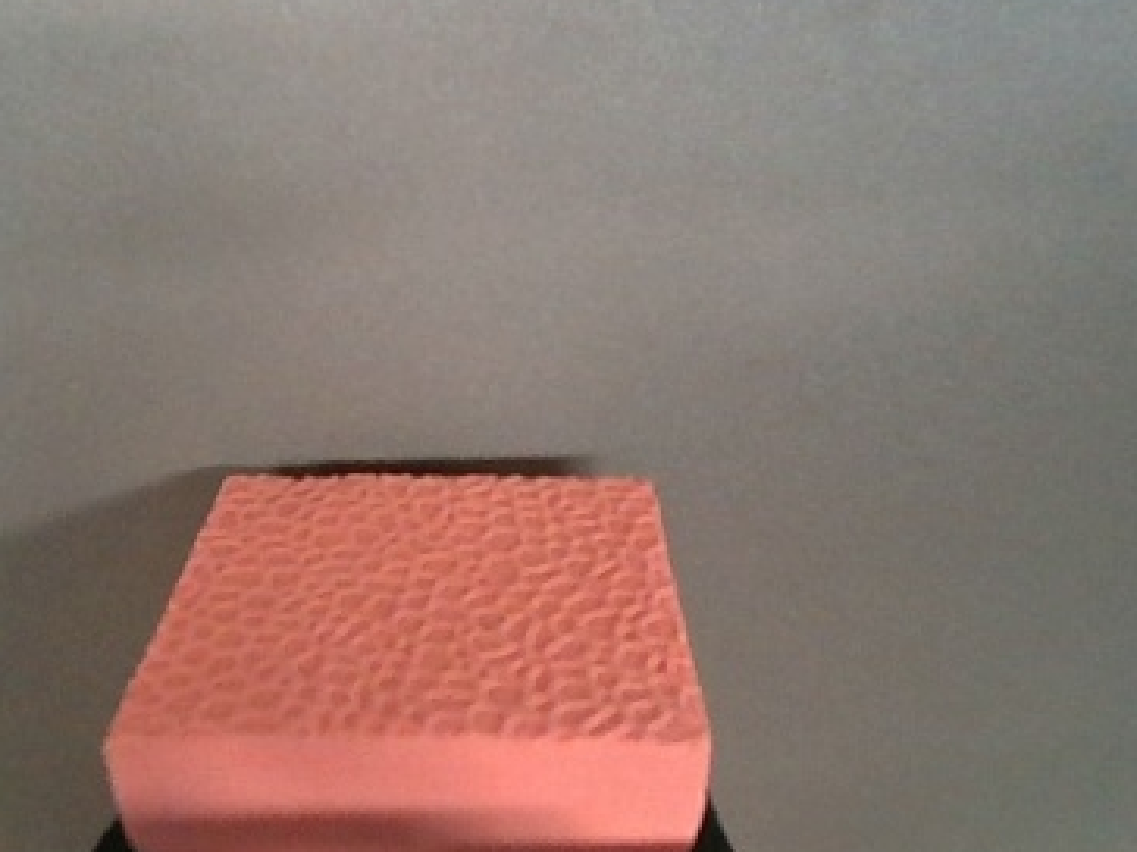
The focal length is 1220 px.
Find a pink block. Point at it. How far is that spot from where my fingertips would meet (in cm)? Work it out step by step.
Where the fingertips would meet: pixel (431, 832), depth ≈ 16.4 cm
Pink block: pixel (411, 743), depth ≈ 11.7 cm
Forward = object depth − fingertip depth = 11.7 − 16.4 = -4.7 cm
Right of the fingertips ≈ 0.1 cm
Down from the fingertips ≈ -2.7 cm
Straight-line distance = √(forward² + right² + down²) = √((-4.7)² + 0.1² + (-2.7)²) = 5.4 cm
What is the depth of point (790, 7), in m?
0.162
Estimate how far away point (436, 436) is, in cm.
17.6
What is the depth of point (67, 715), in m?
0.183
